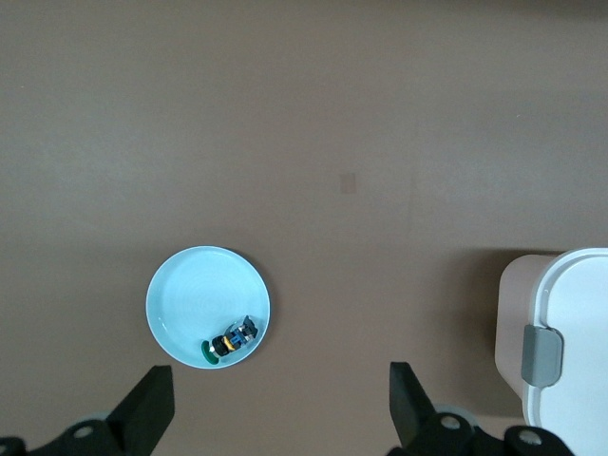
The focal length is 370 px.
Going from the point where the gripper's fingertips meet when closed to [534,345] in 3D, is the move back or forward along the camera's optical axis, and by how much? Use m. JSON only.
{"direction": "forward", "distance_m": 0.232}

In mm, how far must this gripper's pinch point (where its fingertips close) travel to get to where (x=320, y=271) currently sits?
389

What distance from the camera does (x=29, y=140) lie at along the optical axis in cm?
55.1

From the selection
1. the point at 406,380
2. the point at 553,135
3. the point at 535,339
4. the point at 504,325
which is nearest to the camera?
the point at 406,380

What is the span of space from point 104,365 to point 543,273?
62.3 centimetres

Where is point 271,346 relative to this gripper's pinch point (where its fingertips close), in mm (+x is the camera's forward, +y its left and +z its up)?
(398, 45, -112)

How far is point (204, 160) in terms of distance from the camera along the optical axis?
1.789 ft

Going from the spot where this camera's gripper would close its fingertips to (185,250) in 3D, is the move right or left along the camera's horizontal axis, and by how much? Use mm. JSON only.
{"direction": "left", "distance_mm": 166}

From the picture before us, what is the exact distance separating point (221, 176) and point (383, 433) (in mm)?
465

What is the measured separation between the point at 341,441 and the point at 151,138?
546 mm

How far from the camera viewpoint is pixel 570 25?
1.699 feet

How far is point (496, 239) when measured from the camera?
54.1 centimetres

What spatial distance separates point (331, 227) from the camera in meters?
0.547

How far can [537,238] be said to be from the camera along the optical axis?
539 millimetres

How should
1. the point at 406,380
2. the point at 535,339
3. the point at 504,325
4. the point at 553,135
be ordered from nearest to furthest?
the point at 406,380 → the point at 535,339 → the point at 504,325 → the point at 553,135

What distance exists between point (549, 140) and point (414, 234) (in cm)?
23.6

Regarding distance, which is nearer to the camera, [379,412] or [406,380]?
[406,380]

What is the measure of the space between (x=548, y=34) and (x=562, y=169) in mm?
192

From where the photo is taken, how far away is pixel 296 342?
22.06 inches

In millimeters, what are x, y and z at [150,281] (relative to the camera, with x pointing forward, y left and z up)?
(560, 239, -76)

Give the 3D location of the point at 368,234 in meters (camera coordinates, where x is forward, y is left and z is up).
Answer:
(0.546, -0.090, -0.003)

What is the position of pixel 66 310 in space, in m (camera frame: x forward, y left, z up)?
(0.567, 0.375, -0.121)

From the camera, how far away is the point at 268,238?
1.808 feet

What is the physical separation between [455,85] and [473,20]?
0.095 metres

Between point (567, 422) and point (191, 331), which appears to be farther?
point (191, 331)

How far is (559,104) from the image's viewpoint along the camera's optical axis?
52.5cm

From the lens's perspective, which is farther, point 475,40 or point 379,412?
point 379,412
